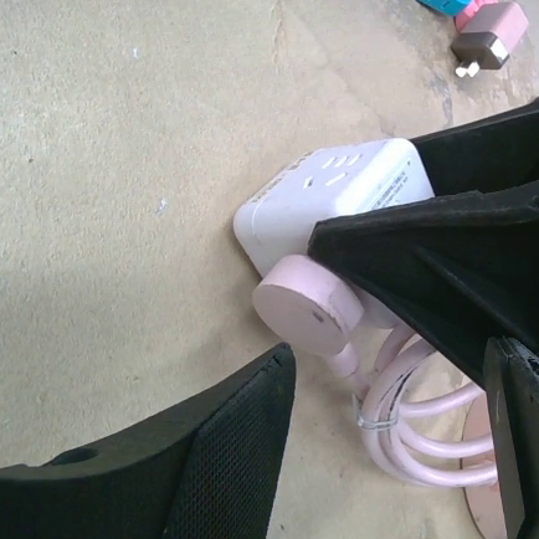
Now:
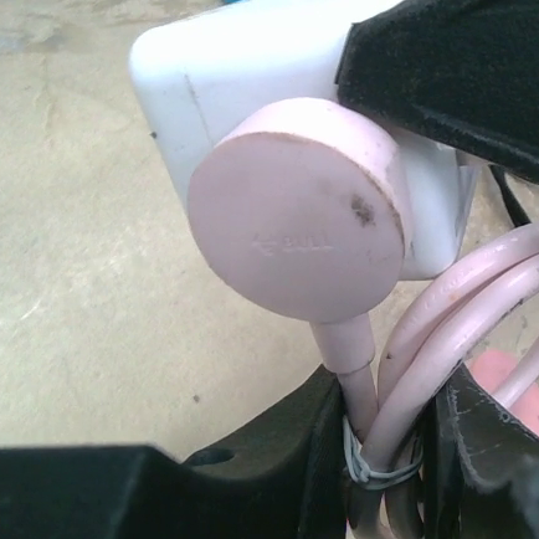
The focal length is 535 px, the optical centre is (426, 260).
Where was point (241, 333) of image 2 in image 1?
hidden
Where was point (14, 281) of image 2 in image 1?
[236, 175]
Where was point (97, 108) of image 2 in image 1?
[309, 39]
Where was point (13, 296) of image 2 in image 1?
[234, 189]
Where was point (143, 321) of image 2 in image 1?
hidden
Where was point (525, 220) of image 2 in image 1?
out of view
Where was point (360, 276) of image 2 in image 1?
moved
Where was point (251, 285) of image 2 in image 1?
moved
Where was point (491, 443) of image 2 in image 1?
on the gripper
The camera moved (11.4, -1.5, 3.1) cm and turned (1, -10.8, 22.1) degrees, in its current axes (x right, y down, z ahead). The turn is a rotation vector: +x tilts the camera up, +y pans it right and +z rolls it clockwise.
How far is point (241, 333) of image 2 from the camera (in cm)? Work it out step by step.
In image 1: hidden, so can't triangulate
Estimated depth ≈ 24.2 cm
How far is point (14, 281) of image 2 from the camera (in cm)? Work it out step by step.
In image 1: (236, 175)
Lens distortion: too large to triangulate
Estimated depth ≈ 20.2 cm
